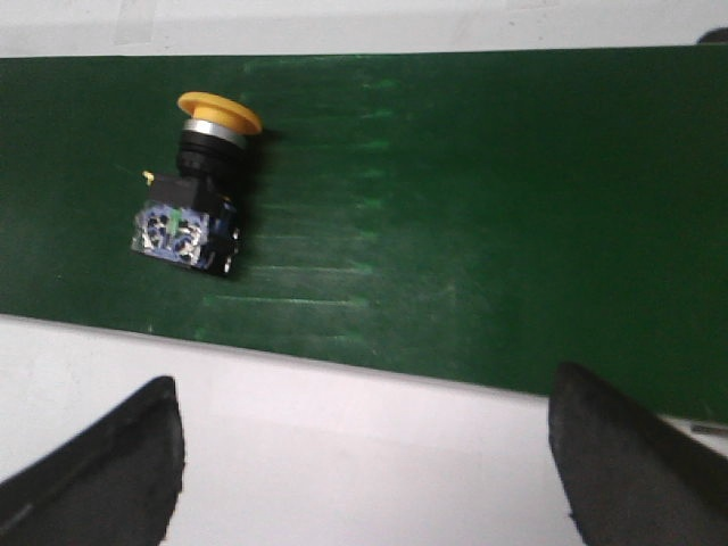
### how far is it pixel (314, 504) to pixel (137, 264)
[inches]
6.1 inches

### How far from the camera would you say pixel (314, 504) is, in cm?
29.9 centimeters

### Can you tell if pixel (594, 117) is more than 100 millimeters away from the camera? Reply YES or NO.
YES

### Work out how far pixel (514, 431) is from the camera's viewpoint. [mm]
284 millimeters

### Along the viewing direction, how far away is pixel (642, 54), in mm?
241 millimeters

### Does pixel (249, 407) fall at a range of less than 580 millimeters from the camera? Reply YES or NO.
YES

